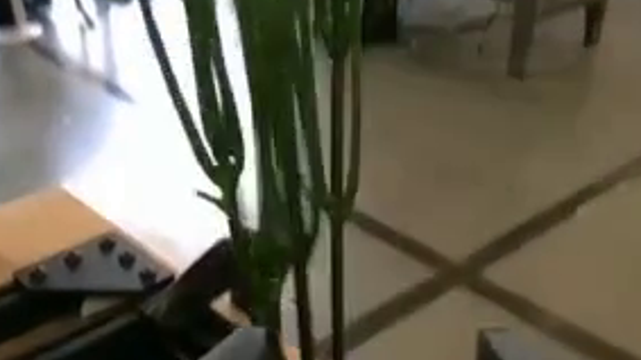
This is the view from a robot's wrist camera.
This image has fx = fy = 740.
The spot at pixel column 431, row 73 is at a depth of 10 feet.
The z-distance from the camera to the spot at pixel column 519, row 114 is 9 feet.
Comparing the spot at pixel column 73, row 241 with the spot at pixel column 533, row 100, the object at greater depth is the spot at pixel column 533, row 100.
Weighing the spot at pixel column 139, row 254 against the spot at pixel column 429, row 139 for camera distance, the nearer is the spot at pixel column 139, row 254.
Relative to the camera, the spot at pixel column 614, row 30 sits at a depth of 11 feet.
